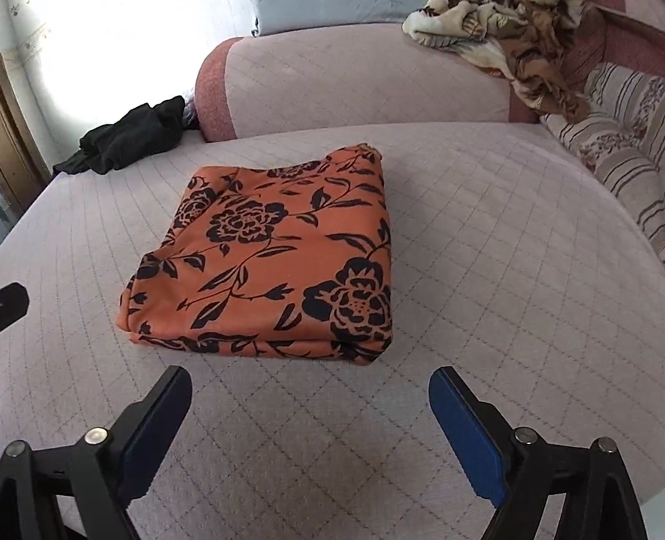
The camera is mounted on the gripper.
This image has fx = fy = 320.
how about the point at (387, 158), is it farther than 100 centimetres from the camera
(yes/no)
No

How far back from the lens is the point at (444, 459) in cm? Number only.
20.1

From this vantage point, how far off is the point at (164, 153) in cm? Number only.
60.2

